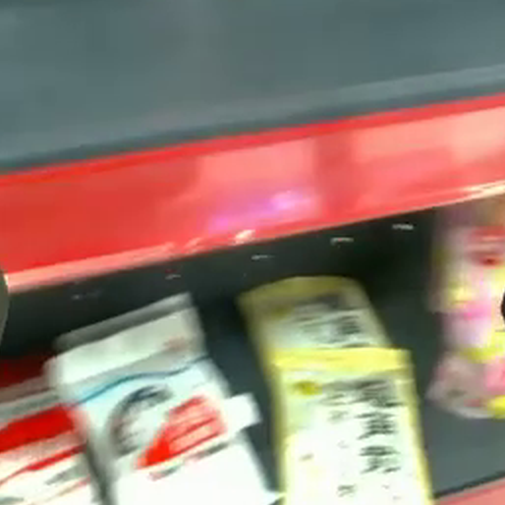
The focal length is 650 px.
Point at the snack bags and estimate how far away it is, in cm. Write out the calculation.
Location: (340, 407)
Opposite edges: (276, 438), (420, 436)
Span in the image = sqrt((420 - 276)^2 + (438 - 436)^2) = 144 px
Real span: about 13.1 cm
Depth = focal length * real span / span in the image = 650 * 13.1 / 144 = 59.1 cm
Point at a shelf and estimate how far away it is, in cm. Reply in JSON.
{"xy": [171, 171], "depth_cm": 22.7}
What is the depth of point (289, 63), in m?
0.26
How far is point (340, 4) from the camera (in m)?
0.30
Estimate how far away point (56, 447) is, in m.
0.56
